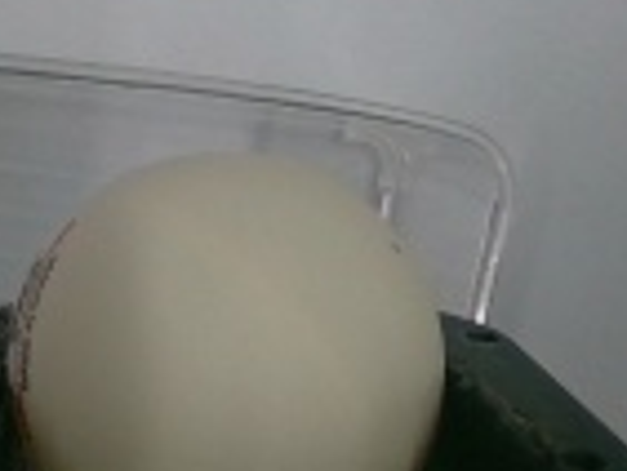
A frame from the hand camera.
In this image, the depth of the white ball at pixel (220, 366) is roughly 0.068 meters.
The direct distance between the surface at (340, 131) and the white ball at pixel (220, 366) works out to 0.166 meters.
In terms of distance to the camera, between the surface at (482, 153) and the surface at (282, 459) the larger belongs to the surface at (482, 153).
The distance between the lens and the surface at (260, 33) is 0.225 meters.
